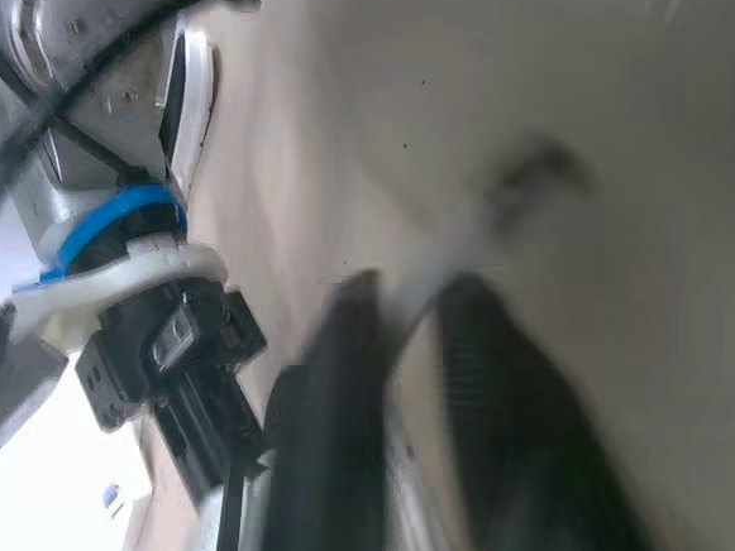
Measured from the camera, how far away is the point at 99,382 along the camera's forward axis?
0.565 ft

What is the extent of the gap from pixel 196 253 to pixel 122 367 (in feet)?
0.157

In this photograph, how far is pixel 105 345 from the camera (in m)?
0.169

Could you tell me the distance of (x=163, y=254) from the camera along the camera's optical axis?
0.179 metres

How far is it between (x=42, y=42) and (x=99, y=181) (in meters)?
0.049

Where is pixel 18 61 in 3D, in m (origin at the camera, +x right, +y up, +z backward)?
(-0.117, 0.072, -0.163)

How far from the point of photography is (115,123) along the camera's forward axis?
0.183 m

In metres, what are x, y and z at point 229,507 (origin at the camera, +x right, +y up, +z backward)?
(-0.035, -0.059, -0.127)

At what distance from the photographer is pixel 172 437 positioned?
6.91 inches

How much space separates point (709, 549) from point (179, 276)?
0.165 metres

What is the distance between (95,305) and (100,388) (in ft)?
0.102

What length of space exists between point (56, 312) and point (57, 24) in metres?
0.096

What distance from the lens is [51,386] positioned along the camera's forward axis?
165 mm

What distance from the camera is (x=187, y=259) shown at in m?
0.183

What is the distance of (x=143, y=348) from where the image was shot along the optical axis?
0.560 ft

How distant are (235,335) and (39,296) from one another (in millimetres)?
64

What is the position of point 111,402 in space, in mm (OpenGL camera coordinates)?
(-87, -43, -170)

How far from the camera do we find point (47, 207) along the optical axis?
0.178 meters
